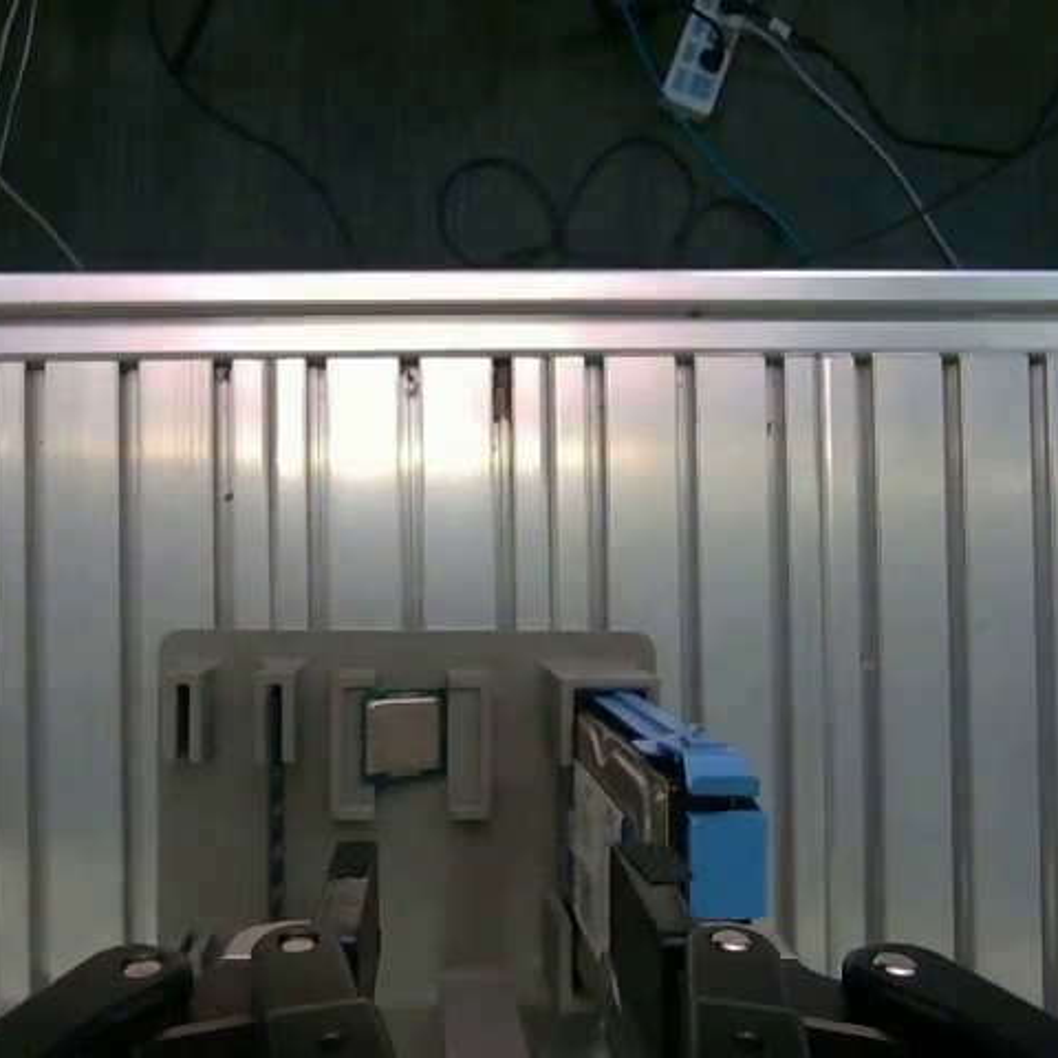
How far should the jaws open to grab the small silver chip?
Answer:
3.1 centimeters
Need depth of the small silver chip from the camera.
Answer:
35.5 centimeters
